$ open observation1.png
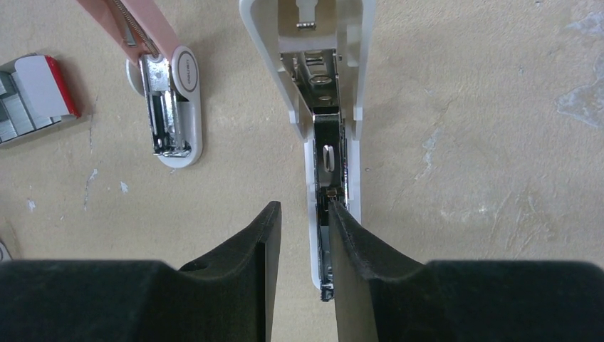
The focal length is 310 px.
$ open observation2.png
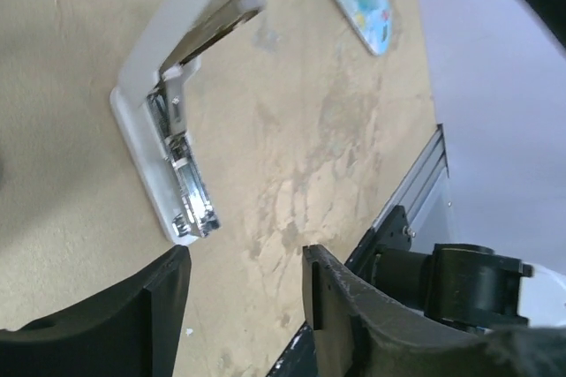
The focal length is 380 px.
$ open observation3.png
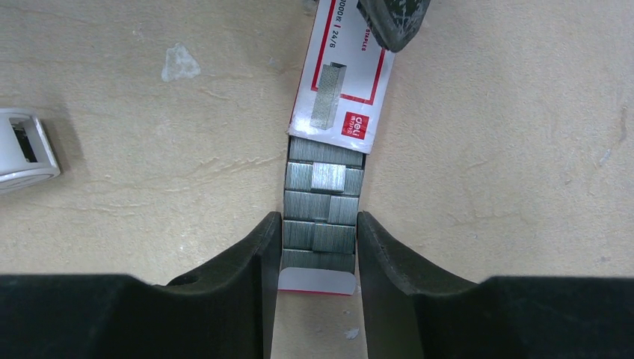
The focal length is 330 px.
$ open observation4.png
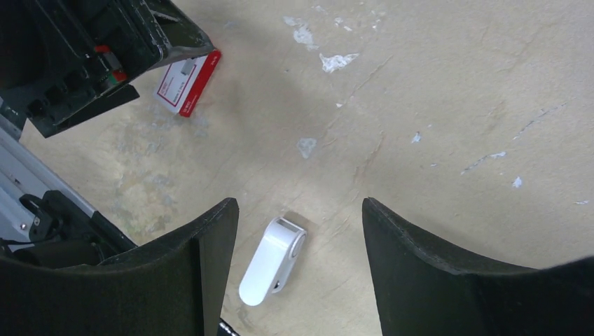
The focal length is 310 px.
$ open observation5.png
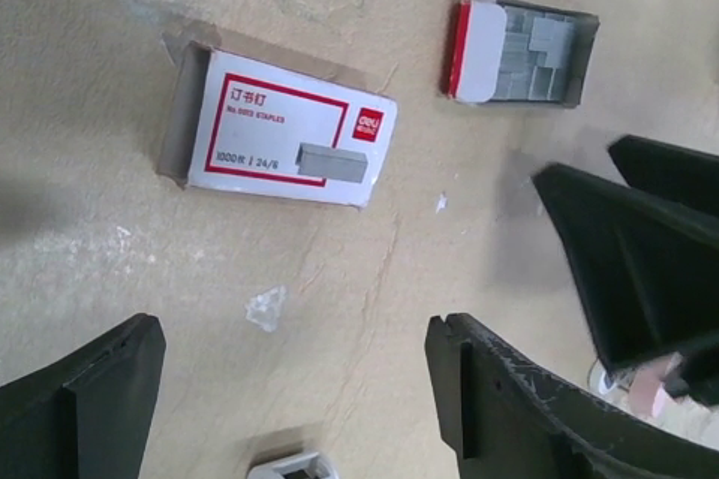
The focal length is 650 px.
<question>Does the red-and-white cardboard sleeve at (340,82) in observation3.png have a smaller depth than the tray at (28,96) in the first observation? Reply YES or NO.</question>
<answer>YES</answer>
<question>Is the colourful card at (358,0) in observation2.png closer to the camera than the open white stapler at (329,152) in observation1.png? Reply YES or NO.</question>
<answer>NO</answer>
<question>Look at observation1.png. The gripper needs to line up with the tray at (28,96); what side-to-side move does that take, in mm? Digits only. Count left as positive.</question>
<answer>159</answer>
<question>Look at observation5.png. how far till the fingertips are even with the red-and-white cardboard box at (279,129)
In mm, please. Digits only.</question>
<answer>60</answer>
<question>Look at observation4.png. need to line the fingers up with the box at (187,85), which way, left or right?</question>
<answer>left</answer>
